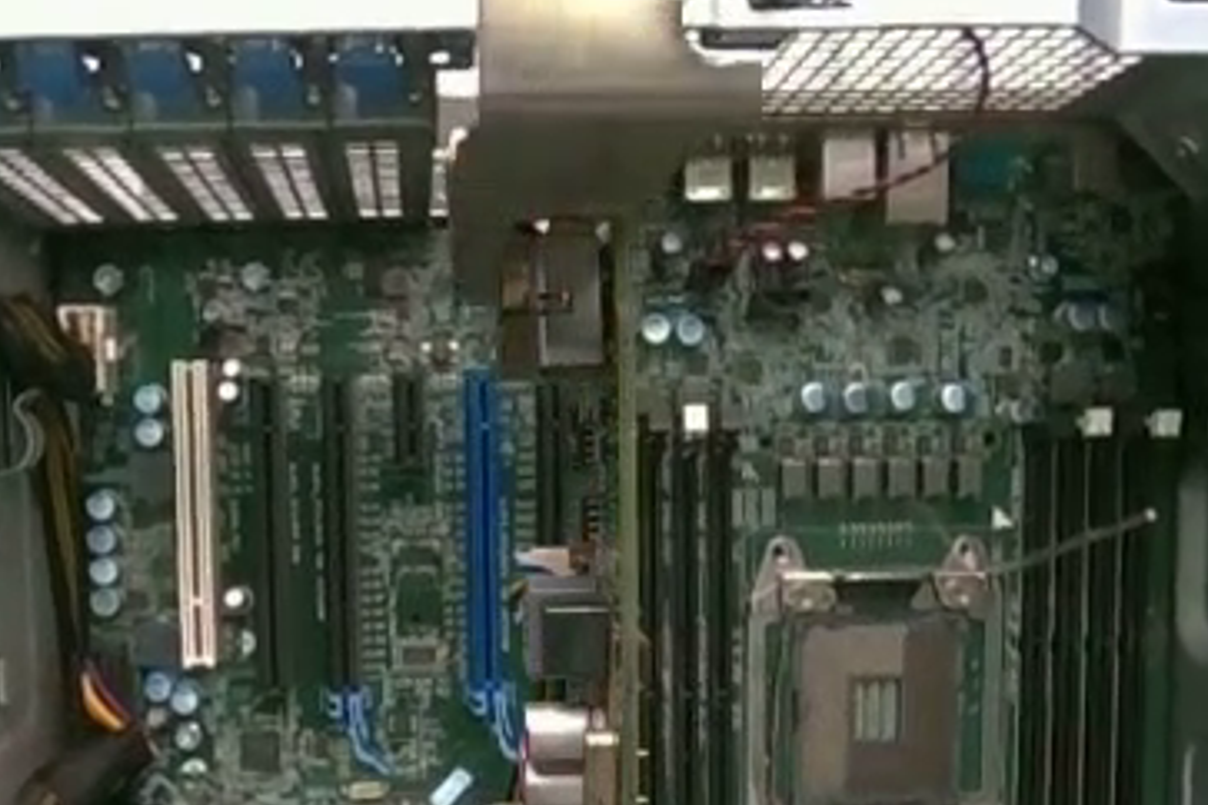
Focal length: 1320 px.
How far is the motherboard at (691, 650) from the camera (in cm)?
38.8
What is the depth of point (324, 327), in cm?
37.3
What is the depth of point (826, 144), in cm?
34.5
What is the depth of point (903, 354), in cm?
37.8
